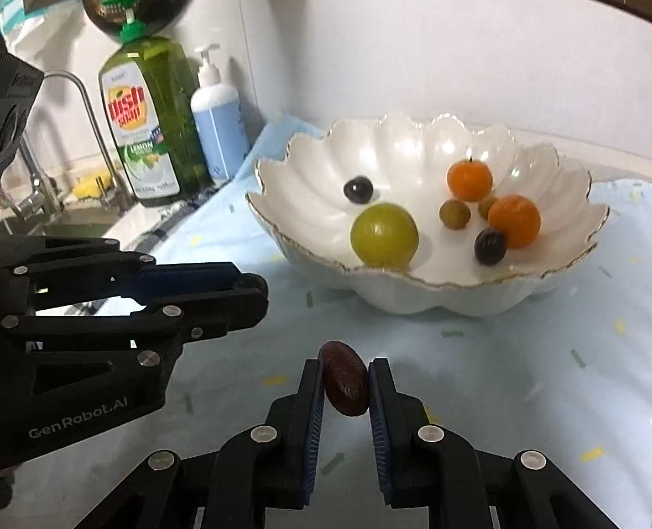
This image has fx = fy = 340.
the surface at <302, 64> distance to camera:
36 cm
the reddish date located at <345, 385> to the cloth located at <589, 393> dist:
16 cm
the reddish date located at <345, 385> observed depth:
11 cm
